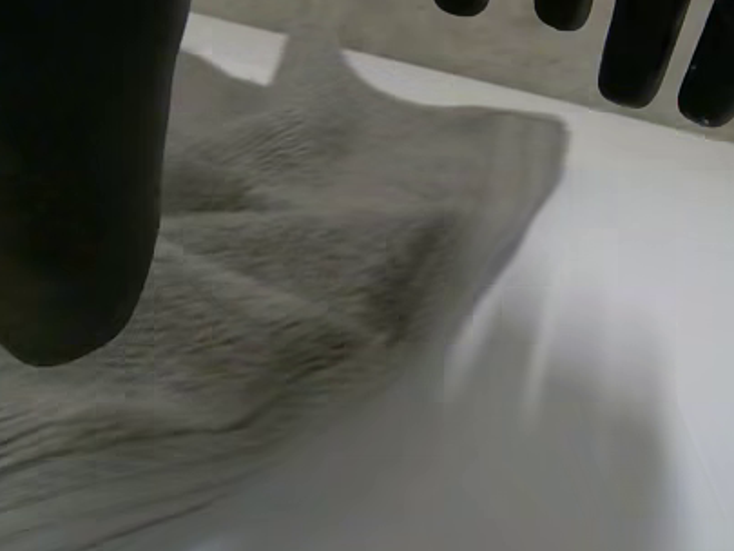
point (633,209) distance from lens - 46.2 cm
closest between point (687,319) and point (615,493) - point (615,493)
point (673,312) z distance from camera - 38.0 cm
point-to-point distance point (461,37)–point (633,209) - 26.9 cm
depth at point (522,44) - 62.9 cm
